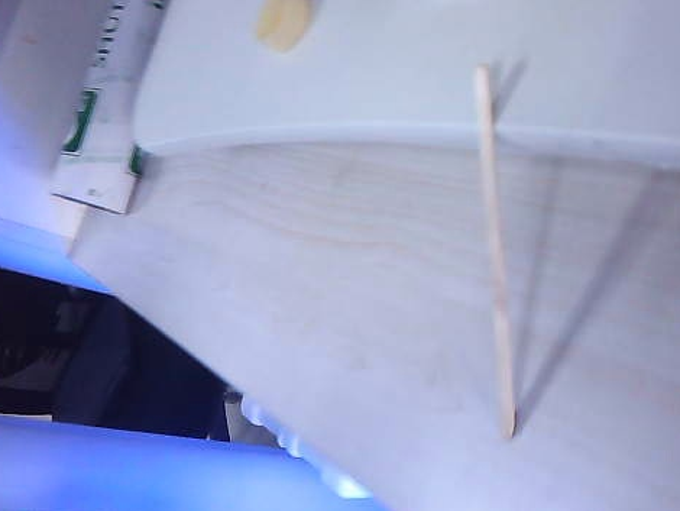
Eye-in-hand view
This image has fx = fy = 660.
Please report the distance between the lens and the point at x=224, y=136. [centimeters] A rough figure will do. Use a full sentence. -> The z-distance from the camera to the point at x=224, y=136 is 41 cm.
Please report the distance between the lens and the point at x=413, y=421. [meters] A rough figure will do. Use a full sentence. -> The distance from the camera to the point at x=413, y=421 is 0.30 m.
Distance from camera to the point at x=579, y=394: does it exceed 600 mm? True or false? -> false
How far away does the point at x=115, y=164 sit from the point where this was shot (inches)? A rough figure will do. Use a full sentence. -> From the viewpoint of this photo, the point at x=115, y=164 is 25 in away.
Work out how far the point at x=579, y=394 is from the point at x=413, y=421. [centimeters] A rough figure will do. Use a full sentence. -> The segment joining the point at x=579, y=394 and the point at x=413, y=421 has a length of 9 cm.
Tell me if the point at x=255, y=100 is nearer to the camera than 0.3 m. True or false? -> false
